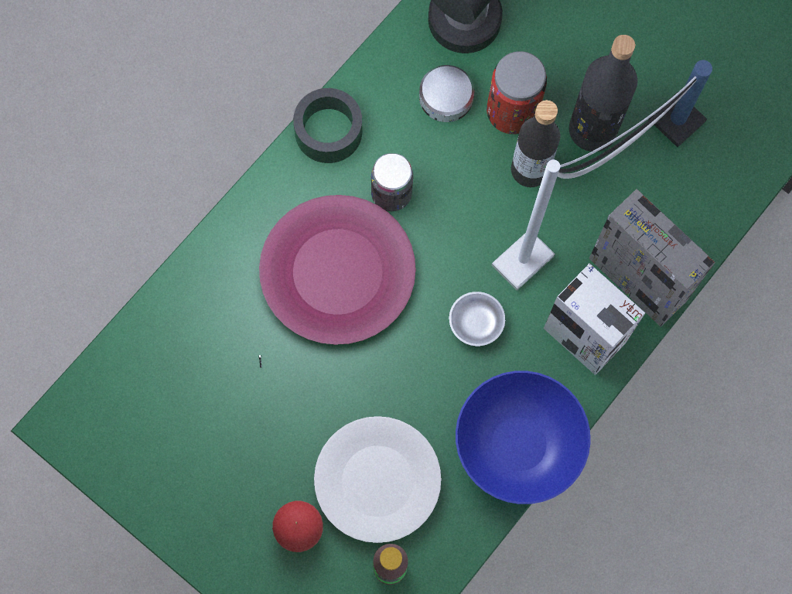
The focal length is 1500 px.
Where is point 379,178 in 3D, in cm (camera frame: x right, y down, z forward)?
(-2.5, -17.5, 220.9)

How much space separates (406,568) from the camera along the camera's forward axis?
6.761 ft

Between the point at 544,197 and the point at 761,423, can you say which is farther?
the point at 761,423

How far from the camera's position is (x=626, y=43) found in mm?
2051

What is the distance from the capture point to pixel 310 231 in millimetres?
2279

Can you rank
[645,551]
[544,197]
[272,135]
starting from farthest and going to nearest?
[272,135] > [645,551] > [544,197]

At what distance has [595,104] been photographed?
2.170m

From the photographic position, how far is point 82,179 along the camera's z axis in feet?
10.860

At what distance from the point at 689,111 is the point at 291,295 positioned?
2.182 ft

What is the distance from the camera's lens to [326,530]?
2162 millimetres

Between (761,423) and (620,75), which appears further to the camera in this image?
(761,423)

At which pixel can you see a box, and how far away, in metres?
(650,257), 2.083 metres

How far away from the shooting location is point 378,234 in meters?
2.277

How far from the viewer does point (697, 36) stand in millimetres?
2386

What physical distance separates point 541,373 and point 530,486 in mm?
174

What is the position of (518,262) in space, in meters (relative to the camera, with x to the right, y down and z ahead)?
(0.185, -0.052, 2.262)

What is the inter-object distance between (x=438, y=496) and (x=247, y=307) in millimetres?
404

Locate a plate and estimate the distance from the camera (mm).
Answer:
(337,269), 2266 mm

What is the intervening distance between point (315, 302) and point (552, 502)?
107.1 centimetres
